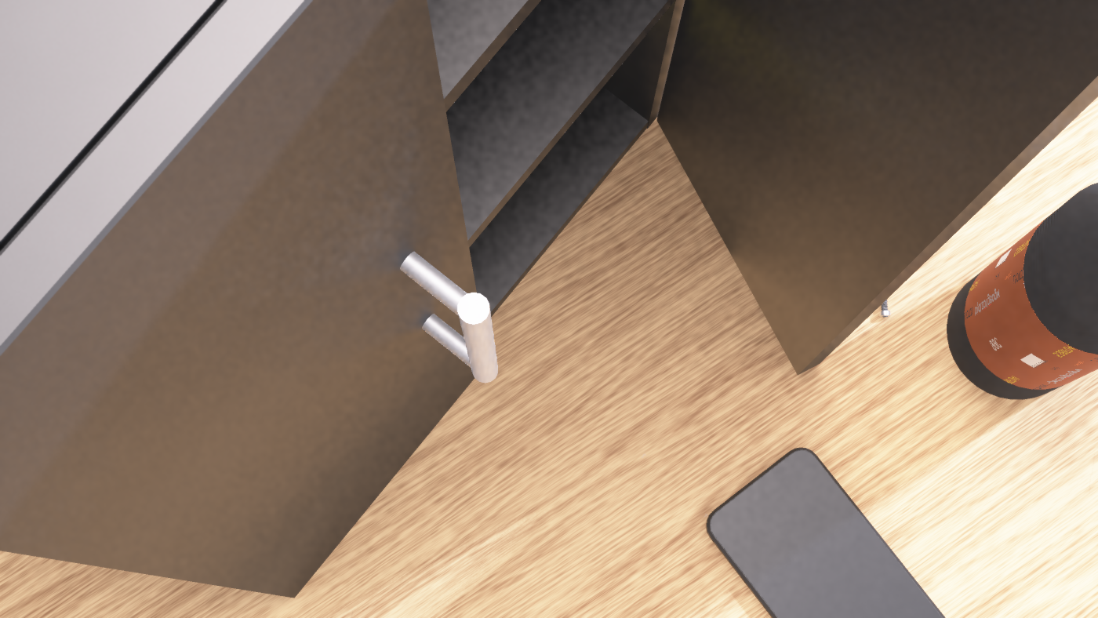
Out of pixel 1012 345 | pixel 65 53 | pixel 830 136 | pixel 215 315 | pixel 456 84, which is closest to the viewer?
pixel 65 53

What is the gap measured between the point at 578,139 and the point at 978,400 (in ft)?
0.873

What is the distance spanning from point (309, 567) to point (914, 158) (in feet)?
1.392

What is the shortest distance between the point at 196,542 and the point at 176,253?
24.5 centimetres

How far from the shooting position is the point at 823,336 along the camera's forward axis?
833 millimetres

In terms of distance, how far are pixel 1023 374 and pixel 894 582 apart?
0.133 meters

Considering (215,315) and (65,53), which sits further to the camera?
(215,315)

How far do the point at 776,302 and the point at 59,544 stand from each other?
51.7 centimetres

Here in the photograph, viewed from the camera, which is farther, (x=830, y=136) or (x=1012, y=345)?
(x=1012, y=345)

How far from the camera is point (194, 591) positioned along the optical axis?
906 mm

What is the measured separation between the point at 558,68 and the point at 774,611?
33.1 cm

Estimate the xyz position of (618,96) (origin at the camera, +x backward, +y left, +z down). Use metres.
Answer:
(-0.945, -0.039, -0.120)

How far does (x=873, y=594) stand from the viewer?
2.954 ft

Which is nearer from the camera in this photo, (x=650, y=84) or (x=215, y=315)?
(x=215, y=315)

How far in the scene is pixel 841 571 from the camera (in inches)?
35.53

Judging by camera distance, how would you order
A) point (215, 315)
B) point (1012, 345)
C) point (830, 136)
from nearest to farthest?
1. point (215, 315)
2. point (830, 136)
3. point (1012, 345)

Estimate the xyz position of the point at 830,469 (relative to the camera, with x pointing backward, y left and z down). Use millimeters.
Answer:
(-921, -155, 88)

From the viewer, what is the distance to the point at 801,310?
850 mm

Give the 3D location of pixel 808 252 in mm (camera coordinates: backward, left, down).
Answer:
(-783, -122, -26)

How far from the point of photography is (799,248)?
795mm

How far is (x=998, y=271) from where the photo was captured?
33.03 inches

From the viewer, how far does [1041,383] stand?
872mm

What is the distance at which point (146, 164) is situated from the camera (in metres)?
0.330
